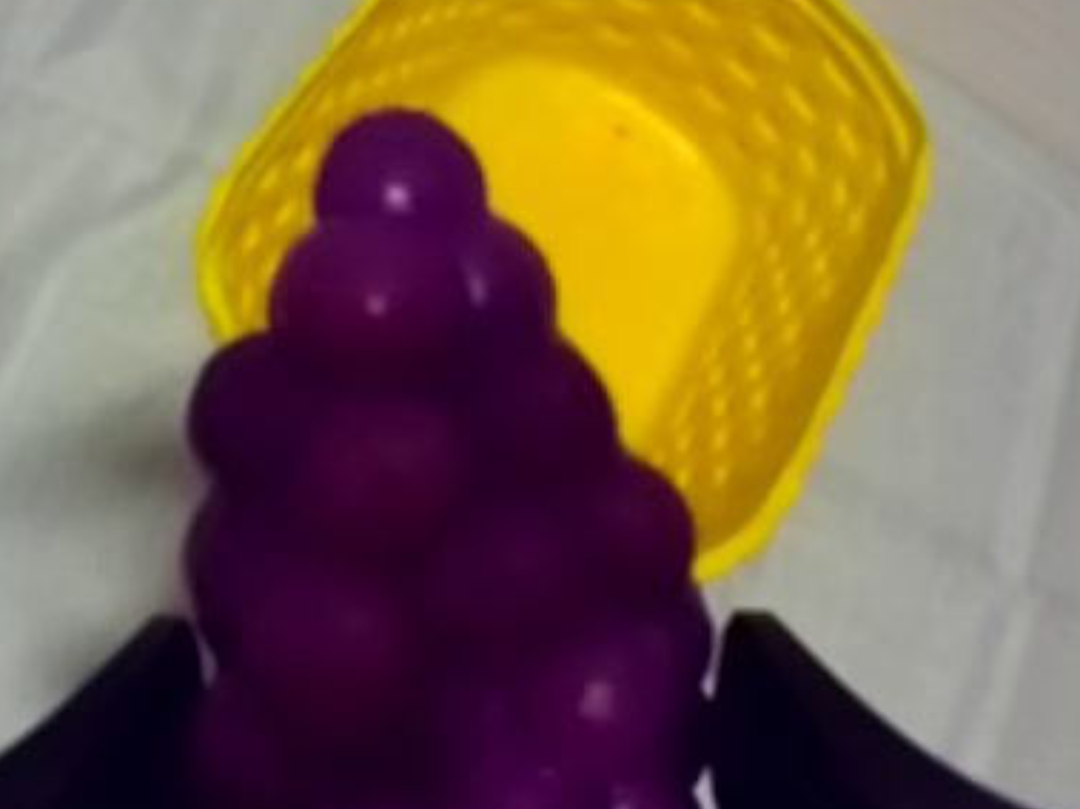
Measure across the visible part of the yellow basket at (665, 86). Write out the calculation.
True size ≈ 17.7 cm
Edges: (328, 53), (871, 325)
Apparent size = √((871 − 328)² + (325 − 53)²) = 607 px
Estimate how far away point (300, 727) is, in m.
0.102
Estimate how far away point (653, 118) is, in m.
0.425
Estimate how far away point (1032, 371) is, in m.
0.443
